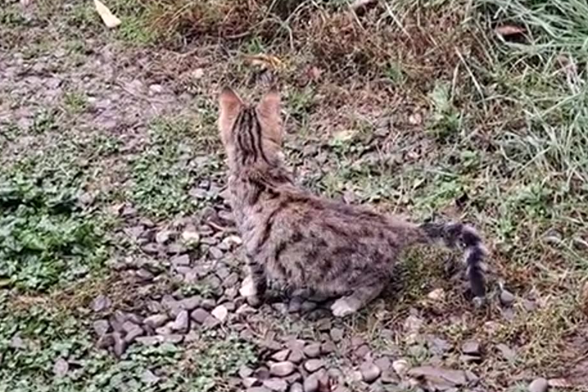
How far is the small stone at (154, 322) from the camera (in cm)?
323.0
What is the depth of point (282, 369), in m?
3.07
